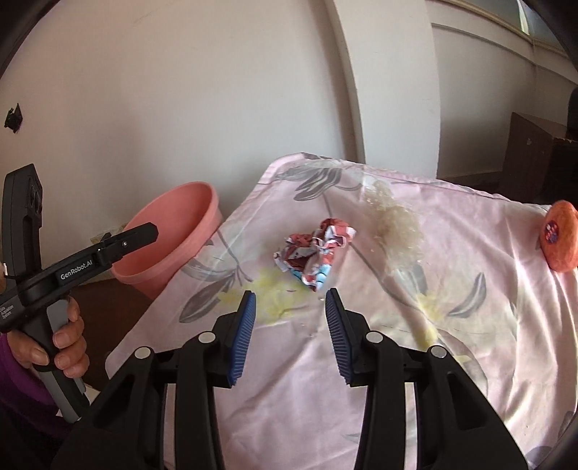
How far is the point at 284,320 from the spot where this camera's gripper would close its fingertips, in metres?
0.075

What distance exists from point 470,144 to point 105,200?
1757 mm

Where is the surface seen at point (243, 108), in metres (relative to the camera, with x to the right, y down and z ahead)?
(-0.143, -0.395, 0.585)

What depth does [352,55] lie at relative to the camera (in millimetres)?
393

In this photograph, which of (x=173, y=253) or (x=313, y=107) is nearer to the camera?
(x=173, y=253)

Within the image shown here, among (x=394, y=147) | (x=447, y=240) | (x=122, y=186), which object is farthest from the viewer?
(x=122, y=186)

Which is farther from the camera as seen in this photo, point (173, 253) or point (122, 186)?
point (122, 186)

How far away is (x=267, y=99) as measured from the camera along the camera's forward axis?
1.871 feet

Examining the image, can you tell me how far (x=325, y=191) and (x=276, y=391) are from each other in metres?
0.253

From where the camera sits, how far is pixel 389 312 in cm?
17.3

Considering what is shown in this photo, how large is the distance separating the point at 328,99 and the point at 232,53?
322 mm

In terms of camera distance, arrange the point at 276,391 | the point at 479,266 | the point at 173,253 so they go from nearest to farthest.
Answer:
1. the point at 276,391
2. the point at 479,266
3. the point at 173,253

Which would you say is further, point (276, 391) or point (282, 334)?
point (282, 334)

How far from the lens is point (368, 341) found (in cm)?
7.3

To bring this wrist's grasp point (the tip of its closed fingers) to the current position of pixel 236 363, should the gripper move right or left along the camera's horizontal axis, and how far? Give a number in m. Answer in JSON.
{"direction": "left", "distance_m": 0.022}

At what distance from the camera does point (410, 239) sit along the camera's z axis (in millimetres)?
178

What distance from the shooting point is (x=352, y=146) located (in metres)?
0.686

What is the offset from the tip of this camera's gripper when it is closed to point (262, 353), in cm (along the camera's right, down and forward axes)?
(-2.6, 6.4, 4.5)

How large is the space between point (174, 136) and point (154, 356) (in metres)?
0.756

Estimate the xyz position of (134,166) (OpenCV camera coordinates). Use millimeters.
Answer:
(-599, -277, 666)

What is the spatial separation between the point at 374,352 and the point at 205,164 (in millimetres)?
775

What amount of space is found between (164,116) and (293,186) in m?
0.567

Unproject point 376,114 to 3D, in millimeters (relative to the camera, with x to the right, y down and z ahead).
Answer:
(233, -336, 505)

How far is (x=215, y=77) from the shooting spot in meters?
0.501

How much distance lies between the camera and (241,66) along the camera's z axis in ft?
1.602

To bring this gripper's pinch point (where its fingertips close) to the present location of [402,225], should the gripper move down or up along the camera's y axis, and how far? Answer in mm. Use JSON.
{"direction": "up", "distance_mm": 48}

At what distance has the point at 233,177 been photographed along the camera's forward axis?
2.467 ft
